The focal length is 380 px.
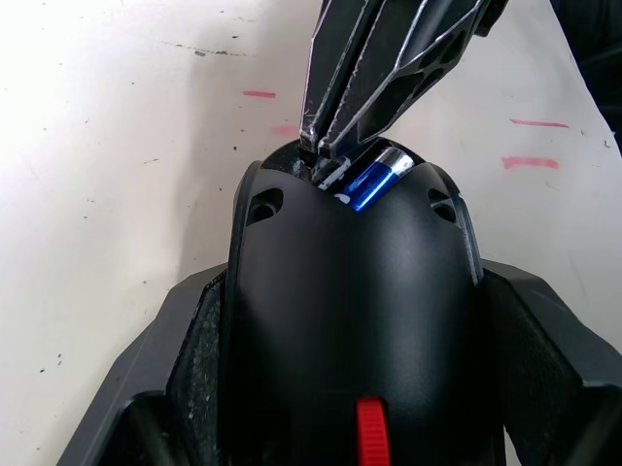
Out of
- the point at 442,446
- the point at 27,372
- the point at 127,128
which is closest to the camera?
the point at 442,446

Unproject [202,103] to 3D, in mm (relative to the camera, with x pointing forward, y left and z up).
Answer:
(139, 42, 48)

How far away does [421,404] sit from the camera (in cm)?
7.1

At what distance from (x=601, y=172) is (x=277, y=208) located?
0.124 meters

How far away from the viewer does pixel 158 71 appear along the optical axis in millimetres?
145

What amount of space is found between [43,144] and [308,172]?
97 millimetres

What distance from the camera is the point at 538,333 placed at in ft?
0.210

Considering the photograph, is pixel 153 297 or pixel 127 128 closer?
pixel 153 297

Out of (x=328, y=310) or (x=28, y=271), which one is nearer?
(x=328, y=310)

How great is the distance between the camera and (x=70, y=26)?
0.504 ft

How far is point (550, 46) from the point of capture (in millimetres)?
172

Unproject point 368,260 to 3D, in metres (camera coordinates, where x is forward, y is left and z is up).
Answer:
(0.080, -0.011, -0.005)

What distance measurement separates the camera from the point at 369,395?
0.230ft

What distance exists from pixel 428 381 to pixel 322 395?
20 millimetres

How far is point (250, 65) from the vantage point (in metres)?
0.149

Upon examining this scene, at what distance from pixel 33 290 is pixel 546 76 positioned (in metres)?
0.202

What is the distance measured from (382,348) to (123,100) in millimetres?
125

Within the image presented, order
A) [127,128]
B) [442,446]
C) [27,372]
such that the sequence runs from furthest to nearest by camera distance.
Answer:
[127,128] > [27,372] > [442,446]

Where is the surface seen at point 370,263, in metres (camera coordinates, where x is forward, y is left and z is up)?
(0.080, -0.011, -0.006)

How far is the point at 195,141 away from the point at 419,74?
81mm

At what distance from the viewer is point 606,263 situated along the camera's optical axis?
0.120 metres

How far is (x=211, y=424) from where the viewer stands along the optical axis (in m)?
0.069

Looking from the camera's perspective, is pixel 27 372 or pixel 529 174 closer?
pixel 27 372
